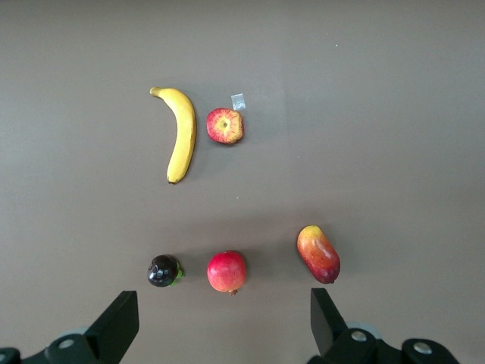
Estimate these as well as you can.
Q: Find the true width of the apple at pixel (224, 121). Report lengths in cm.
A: About 6.5 centimeters.
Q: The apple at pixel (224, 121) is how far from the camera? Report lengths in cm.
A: About 53.0 centimeters.
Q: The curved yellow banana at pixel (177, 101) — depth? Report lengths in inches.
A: About 21.8 inches.
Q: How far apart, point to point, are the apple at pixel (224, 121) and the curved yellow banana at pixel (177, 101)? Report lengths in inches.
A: About 4.0 inches.
